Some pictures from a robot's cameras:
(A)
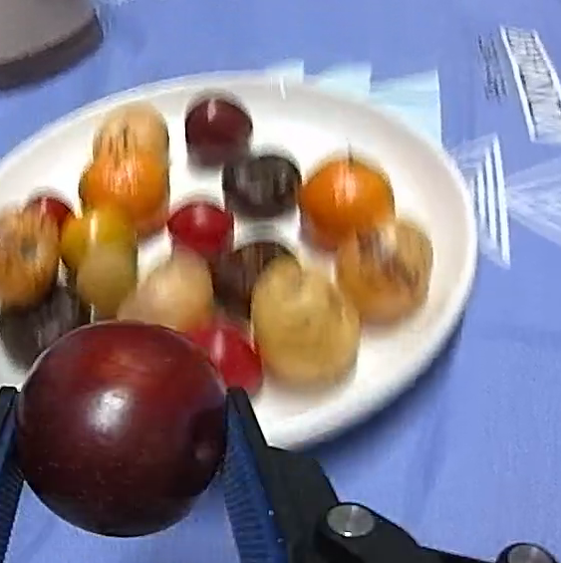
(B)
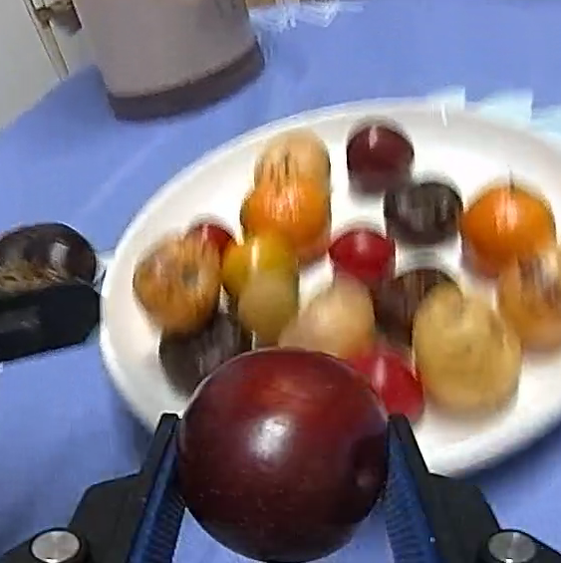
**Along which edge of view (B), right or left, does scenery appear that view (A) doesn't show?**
Left.

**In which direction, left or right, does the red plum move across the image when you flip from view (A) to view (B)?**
Right.

